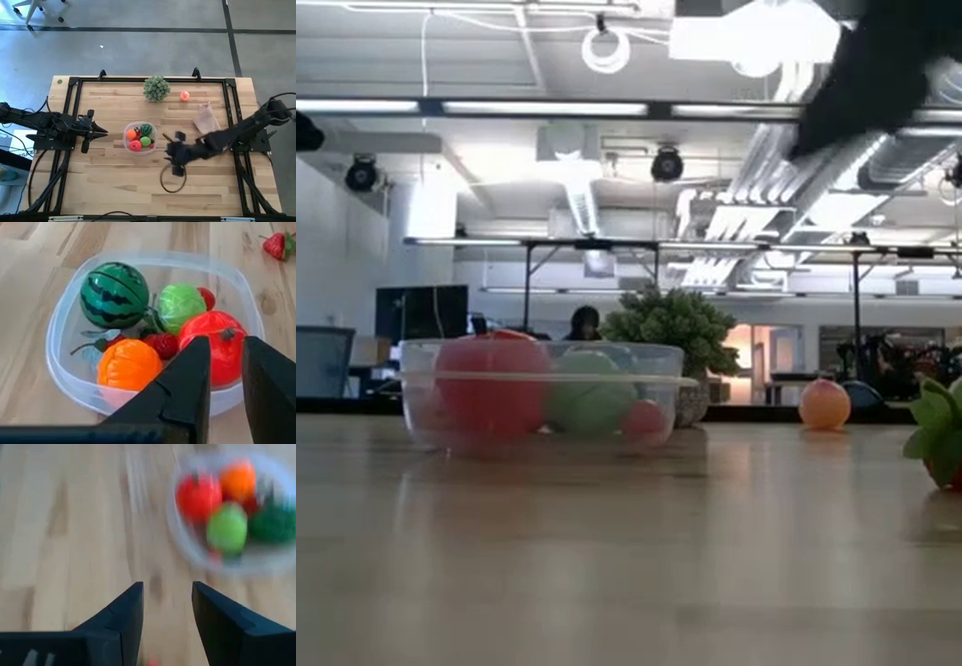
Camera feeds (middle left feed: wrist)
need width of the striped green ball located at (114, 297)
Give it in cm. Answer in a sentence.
Side to side, the width of the striped green ball located at (114, 297) is about 5.9 centimeters.
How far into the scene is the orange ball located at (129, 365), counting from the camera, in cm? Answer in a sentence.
The camera is separated from the orange ball located at (129, 365) by 25.7 centimeters.
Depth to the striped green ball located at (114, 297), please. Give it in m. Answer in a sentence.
The z-distance from the camera to the striped green ball located at (114, 297) is 0.305 meters.
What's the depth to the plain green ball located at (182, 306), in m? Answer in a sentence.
The distance between the lens and the plain green ball located at (182, 306) is 0.308 meters.
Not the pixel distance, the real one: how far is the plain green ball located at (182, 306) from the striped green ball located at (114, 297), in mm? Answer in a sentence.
The straight-line distance between the plain green ball located at (182, 306) and the striped green ball located at (114, 297) is 59 millimeters.
